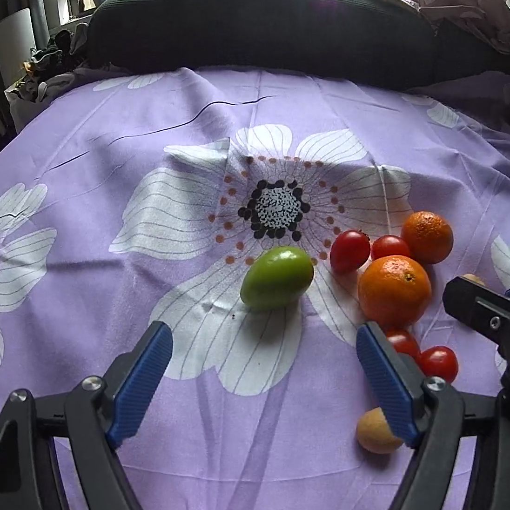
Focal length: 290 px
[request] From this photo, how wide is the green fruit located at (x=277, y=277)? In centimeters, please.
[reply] 3.2 cm
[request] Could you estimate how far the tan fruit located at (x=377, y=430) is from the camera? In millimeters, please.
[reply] 112 mm
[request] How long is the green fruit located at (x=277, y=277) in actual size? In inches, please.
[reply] 1.8 in
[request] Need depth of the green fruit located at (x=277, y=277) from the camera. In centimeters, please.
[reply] 15.7 cm
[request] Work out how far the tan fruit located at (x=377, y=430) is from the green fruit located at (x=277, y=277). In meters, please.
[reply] 0.098 m
